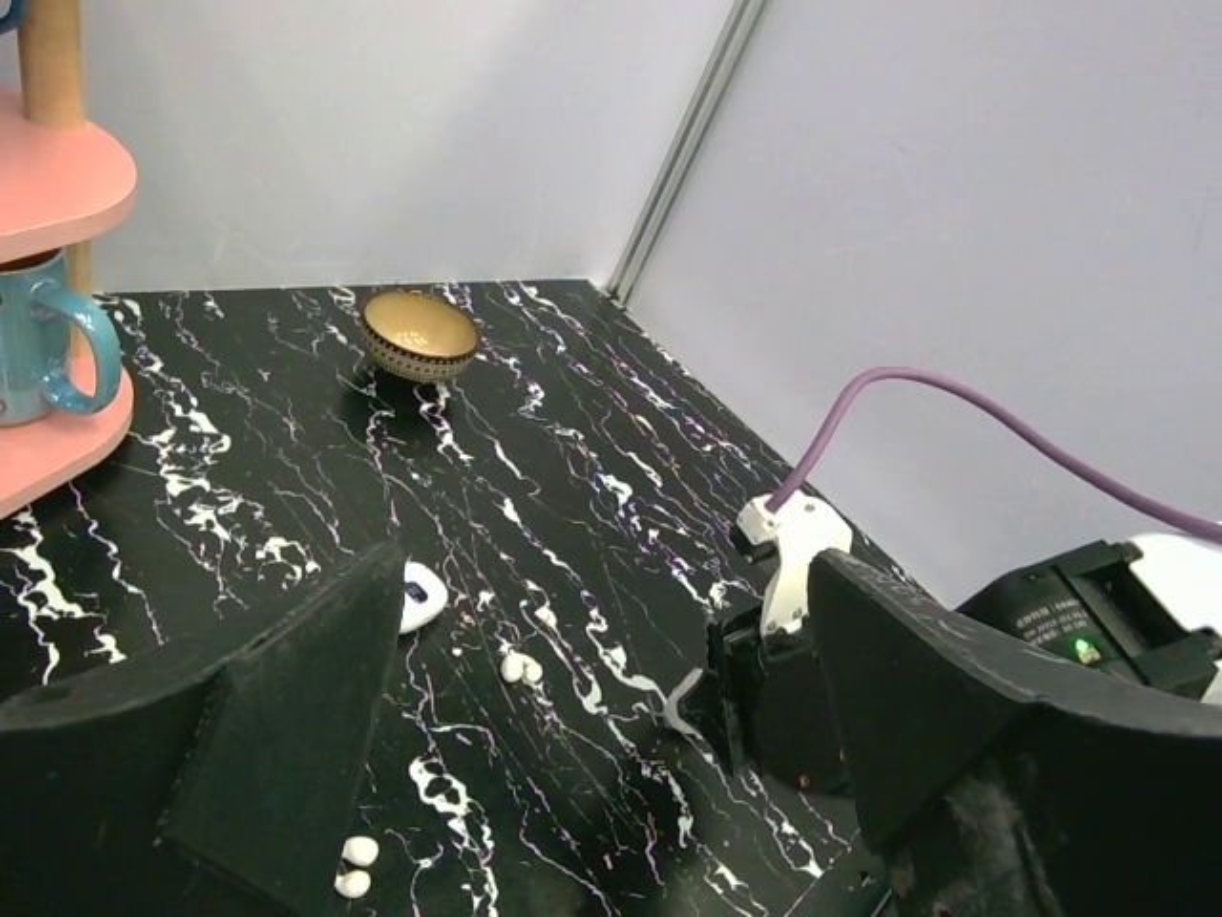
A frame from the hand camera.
estimated depth of the white blob at x=367, y=849	38.9 centimeters.
the gold bowl grasp width	10.4 centimeters.
